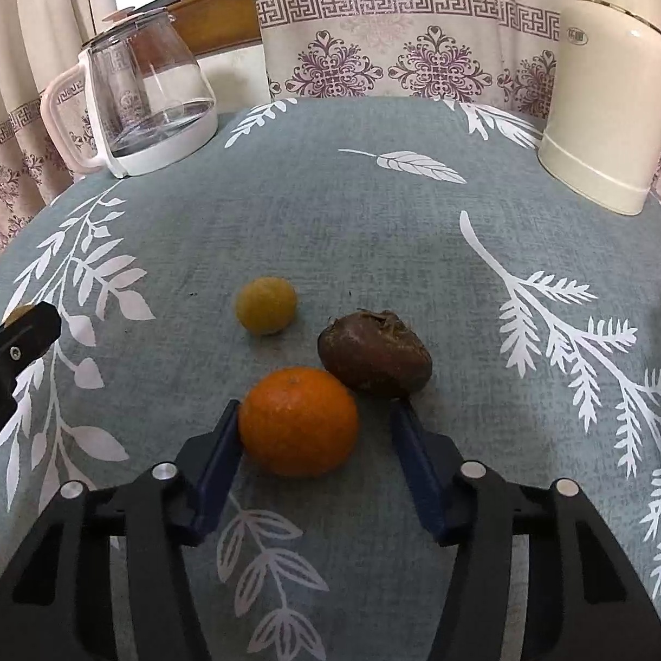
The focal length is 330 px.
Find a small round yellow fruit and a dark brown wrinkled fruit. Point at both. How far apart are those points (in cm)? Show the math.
Small round yellow fruit: at (266, 304), depth ≈ 14.4 cm
Dark brown wrinkled fruit: at (371, 350), depth ≈ 11.2 cm
Offset in the image plane ≈ 4.4 cm
Depth offset = 14.4 − 11.2 = 3.2 cm
Distance = √(offset in the image plane² + depth offset²) = √(4.4² + 3.2²) = 5.4 cm
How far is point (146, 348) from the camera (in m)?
0.159
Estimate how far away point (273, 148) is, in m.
0.284
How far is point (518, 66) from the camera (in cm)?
31.7
